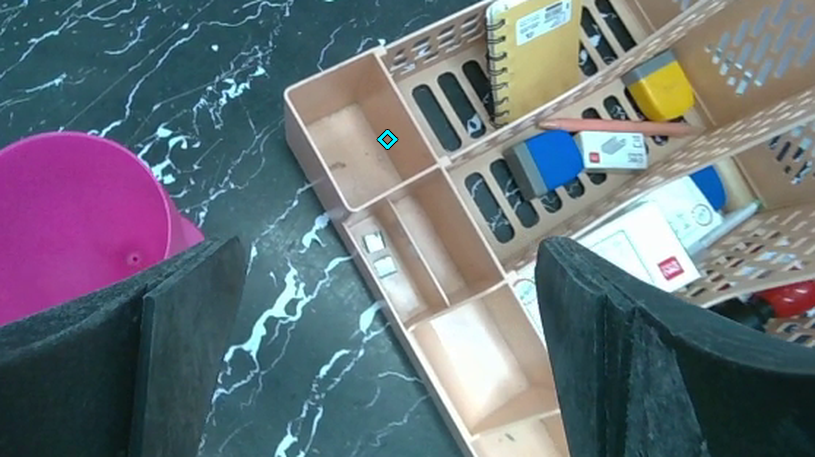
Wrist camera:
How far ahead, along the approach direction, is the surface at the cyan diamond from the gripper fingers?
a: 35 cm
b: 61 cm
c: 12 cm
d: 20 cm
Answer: d: 20 cm
